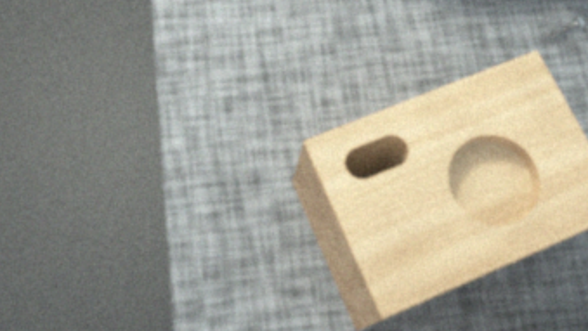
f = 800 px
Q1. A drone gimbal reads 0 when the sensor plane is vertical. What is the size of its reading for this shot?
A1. 74 deg

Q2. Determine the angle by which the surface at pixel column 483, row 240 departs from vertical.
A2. 90 deg

